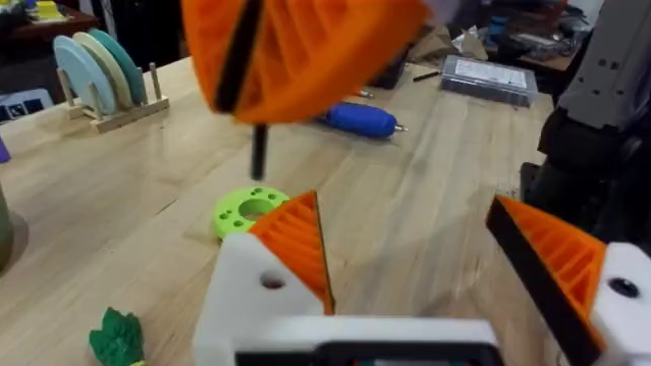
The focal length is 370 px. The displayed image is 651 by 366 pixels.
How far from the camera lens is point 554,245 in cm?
16.4

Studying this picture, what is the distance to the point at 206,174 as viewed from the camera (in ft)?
1.56

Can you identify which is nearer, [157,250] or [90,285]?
[90,285]

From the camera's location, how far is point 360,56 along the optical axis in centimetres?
8.3

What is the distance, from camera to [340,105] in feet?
1.96

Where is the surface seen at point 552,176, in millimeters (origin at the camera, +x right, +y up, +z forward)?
(263, 7, 432)

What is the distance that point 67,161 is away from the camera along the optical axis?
471 millimetres

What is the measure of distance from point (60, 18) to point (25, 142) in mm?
1160

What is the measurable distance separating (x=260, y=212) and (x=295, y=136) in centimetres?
19.8

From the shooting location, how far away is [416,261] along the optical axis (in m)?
0.39

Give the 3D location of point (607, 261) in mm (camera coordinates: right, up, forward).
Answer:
(116, -32, 153)

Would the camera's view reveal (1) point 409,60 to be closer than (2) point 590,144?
No

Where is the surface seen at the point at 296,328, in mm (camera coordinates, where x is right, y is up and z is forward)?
(-10, -48, 123)

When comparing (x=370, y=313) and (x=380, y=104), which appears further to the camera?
(x=380, y=104)

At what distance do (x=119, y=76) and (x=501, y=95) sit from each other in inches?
27.78

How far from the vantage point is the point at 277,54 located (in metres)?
0.09

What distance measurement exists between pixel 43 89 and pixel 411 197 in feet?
4.93

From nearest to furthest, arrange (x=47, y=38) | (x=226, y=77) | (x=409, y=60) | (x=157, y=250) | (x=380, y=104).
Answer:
(x=226, y=77) → (x=157, y=250) → (x=380, y=104) → (x=409, y=60) → (x=47, y=38)

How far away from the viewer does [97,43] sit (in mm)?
500

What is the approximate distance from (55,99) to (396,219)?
60.23 inches

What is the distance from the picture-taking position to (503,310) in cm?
35.1

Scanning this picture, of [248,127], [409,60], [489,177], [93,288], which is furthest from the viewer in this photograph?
[409,60]

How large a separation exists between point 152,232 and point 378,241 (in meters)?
0.24
